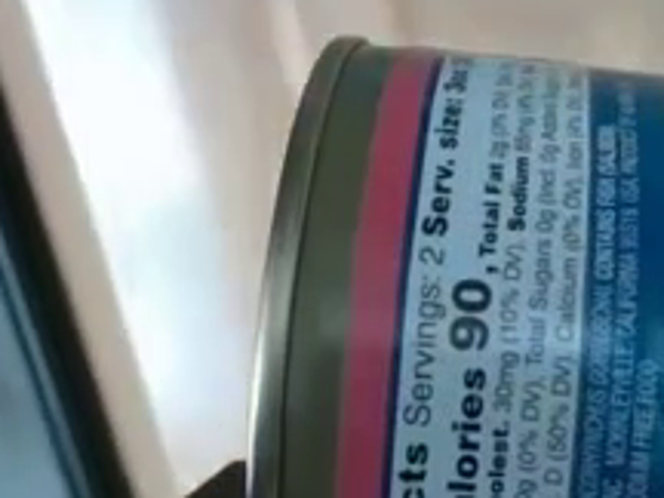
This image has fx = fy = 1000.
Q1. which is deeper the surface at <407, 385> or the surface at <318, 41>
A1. surface at <318, 41>

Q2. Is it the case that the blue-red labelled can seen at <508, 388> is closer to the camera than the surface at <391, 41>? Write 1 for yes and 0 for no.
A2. 1

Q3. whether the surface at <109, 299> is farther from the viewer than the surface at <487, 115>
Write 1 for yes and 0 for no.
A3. 1

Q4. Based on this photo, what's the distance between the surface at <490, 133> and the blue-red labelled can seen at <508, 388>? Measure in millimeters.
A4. 26

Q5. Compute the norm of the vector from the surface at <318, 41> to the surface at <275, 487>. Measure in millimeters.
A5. 206

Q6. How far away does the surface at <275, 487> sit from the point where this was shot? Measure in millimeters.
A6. 91

